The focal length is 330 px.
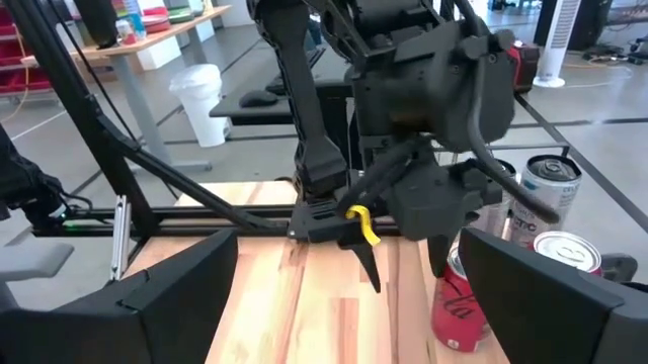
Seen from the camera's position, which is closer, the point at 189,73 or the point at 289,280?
the point at 289,280

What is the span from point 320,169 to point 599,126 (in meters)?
2.844

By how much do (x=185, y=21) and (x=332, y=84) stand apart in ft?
7.047

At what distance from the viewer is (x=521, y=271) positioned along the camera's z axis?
0.077 meters

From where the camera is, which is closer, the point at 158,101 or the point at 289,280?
the point at 289,280

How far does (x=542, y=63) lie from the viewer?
314.3 centimetres

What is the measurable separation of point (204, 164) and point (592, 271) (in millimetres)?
2502

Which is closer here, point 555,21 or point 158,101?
point 555,21

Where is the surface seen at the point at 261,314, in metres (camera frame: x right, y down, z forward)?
(-0.090, 0.199, 0.493)

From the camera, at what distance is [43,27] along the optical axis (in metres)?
0.441

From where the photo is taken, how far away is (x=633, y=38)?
3704 mm

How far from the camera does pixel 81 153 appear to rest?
293.0cm

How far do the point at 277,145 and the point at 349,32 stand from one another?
247.0 cm

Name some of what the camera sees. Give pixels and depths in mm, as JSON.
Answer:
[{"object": "table", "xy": [344, 303], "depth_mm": 492}]

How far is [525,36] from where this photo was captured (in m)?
3.694

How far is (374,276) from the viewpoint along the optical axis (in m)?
0.316

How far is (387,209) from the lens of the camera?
279 mm

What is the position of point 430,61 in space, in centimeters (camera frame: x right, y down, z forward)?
(6.5, -7.2, 19.3)
